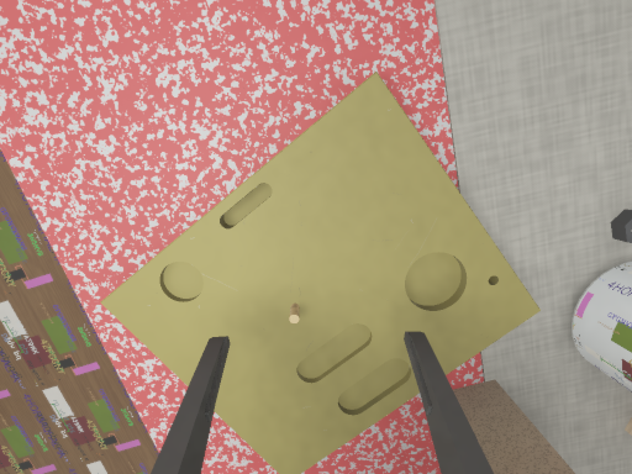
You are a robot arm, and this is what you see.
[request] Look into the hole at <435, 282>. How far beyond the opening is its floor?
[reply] Approximately 0.6 centimeters.
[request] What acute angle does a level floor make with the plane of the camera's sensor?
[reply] Approximately 13°.
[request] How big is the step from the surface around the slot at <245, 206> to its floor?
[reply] Approximately 0.8 centimeters.
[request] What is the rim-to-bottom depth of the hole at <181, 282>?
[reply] Approximately 0.4 centimeters.
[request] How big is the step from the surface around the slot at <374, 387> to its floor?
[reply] Approximately 0.4 centimeters.
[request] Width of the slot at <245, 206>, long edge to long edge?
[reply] Approximately 0.7 centimeters.
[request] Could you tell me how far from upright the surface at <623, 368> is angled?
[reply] Approximately 1°.
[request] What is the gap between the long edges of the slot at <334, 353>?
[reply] Approximately 1.5 centimeters.
